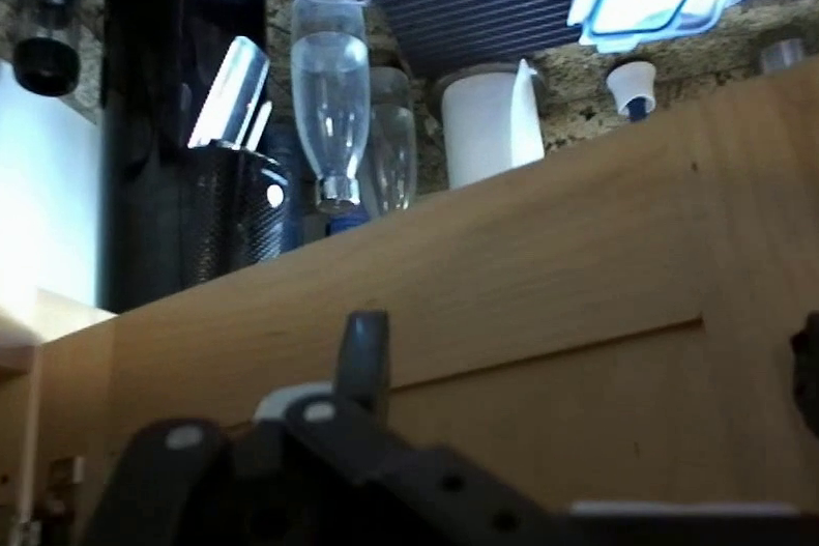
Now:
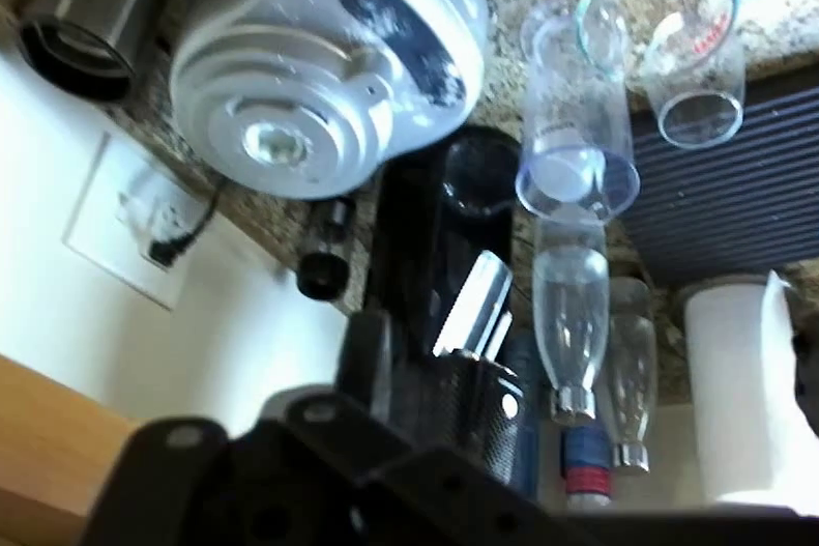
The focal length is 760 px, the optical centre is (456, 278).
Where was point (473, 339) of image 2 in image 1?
[231, 130]
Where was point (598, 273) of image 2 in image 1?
[359, 61]
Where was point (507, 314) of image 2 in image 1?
[266, 103]
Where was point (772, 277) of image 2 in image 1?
[522, 65]
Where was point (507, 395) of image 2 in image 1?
[272, 185]
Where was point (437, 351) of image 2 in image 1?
[193, 144]
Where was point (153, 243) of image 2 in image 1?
out of view
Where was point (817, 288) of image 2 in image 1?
[560, 76]
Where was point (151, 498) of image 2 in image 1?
on the gripper
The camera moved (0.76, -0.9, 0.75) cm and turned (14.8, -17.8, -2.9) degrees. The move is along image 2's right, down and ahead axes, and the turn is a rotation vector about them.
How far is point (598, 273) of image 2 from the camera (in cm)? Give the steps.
Same point in image 1: (359, 61)
Lens distortion: small
Corrected for the turn = (359, 61) rotated by (-14.8, 17.8, 2.9) degrees = (604, 265)
Disparity in y = 265 - 273 = -8 px, too small to triangulate
Depth ~ 85.5 cm
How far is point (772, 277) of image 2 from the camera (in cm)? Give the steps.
Same point in image 1: (522, 65)
Lens distortion: small
Corrected for the turn = (522, 65) rotated by (-14.8, 17.8, 2.9) degrees = (775, 269)
Disparity in y = 269 - 277 = -8 px, too small to triangulate
Depth ~ 99.7 cm
